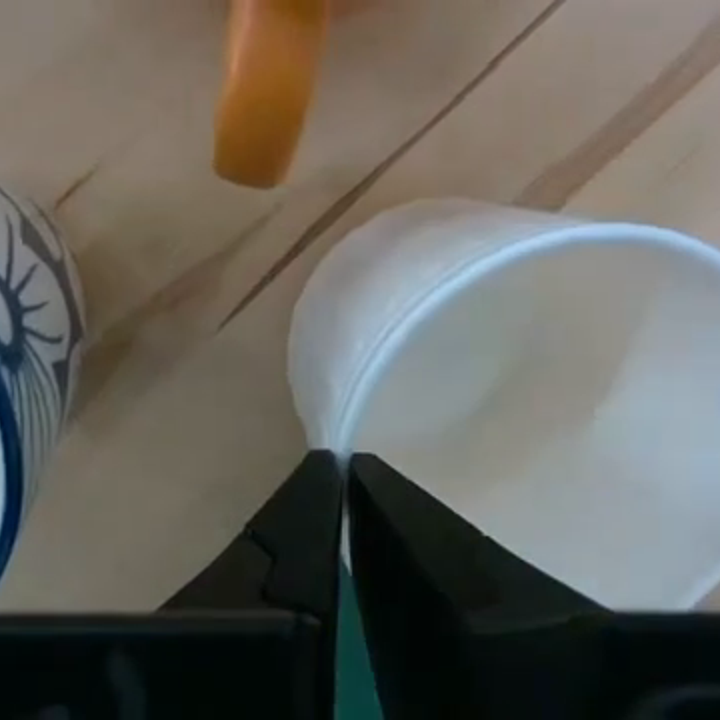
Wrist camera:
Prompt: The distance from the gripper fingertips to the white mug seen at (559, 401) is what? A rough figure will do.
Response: Estimated at 8 cm.

